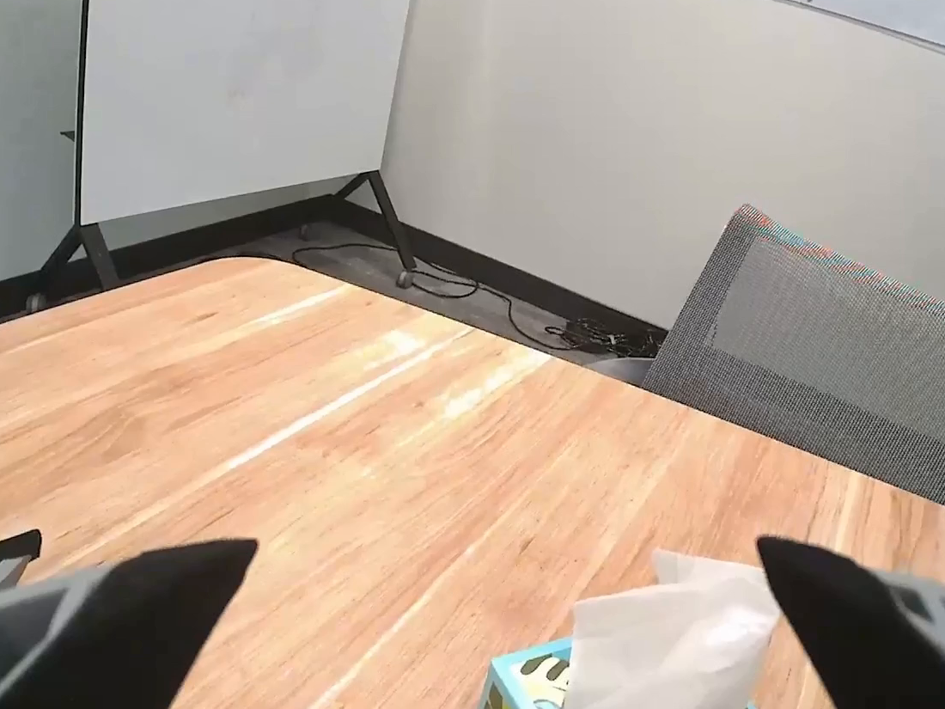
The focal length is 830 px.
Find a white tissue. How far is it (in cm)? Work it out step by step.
Position in the image: (678, 664)
Edges: (570, 658), (757, 683)
Apparent span = sqrt((757 - 570)**2 + (683 - 658)**2) = 189 px
Physical span ~ 7.5 cm
Depth = focal length * physical span / apparent span = 830 * 7.5 / 189 = 32.9 cm
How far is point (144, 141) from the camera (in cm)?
202.1
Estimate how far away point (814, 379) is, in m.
1.066
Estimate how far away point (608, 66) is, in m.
2.571
